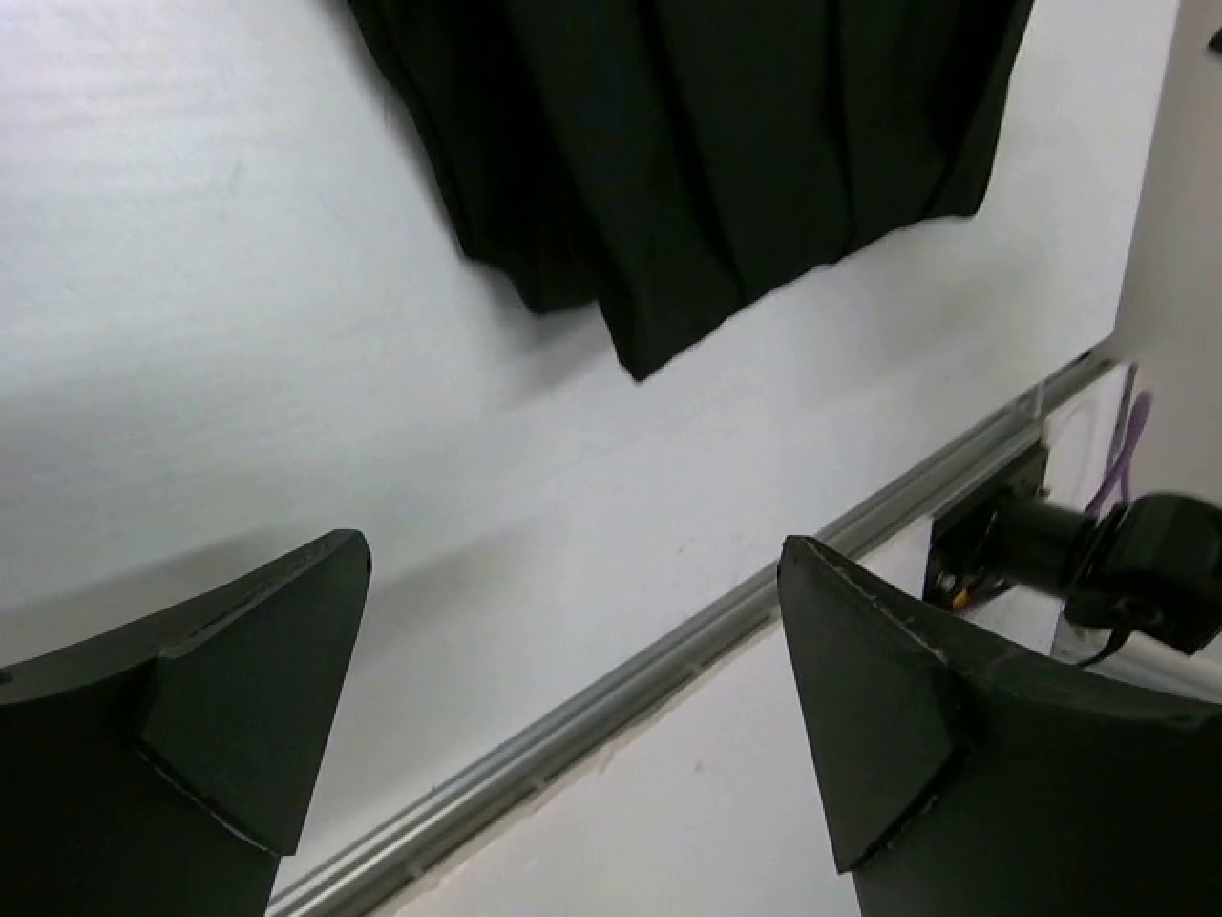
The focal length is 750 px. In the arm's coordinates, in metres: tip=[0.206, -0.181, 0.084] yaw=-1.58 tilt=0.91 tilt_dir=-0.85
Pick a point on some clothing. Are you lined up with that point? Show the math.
Clothing: pixel (707, 134)
Where the gripper would land, going straight down: (382, 462)
Gap right in the image ~ 0.106 m
Gap up in the image ~ 0.086 m
Image right, in the arm's axes = (cos(yaw), sin(yaw)) = (cos(-1.58), sin(-1.58)) = (-0.009, -1.000)
Image up, in the arm's axes = (-sin(yaw), cos(yaw)) = (1.000, -0.009)
Move = gap right * image right + gap up * image up = 0.106 * (-0.009, -1.000) + 0.086 * (1.000, -0.009) = (0.085, -0.107) m
Target = tip + move = (0.206, -0.181) + (0.085, -0.107) = (0.291, -0.288) m
Length of the move = sqrt(0.085**2 + (-0.107)**2) = 0.137 m
Lined up (within 0.02 m)? 0.137 >= 0.02, so no
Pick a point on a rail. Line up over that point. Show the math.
Rail: pixel (631, 690)
Where the gripper would land, going straight down: (382, 462)
Gap right in the image ~ 0.100 m
Gap up in the image ~ -0.122 m
Image right, in the arm's axes = (cos(yaw), sin(yaw)) = (cos(-1.58), sin(-1.58)) = (-0.009, -1.000)
Image up, in the arm's axes = (-sin(yaw), cos(yaw)) = (1.000, -0.009)
Move = gap right * image right + gap up * image up = 0.100 * (-0.009, -1.000) + (-0.122) * (1.000, -0.009) = (-0.123, -0.099) m
Target = tip + move = (0.206, -0.181) + (-0.123, -0.099) = (0.083, -0.280) m
Length of the move = sqrt((-0.123)**2 + (-0.099)**2) = 0.158 m
Lined up already (within 0.02 m)? 0.158 >= 0.02, so no
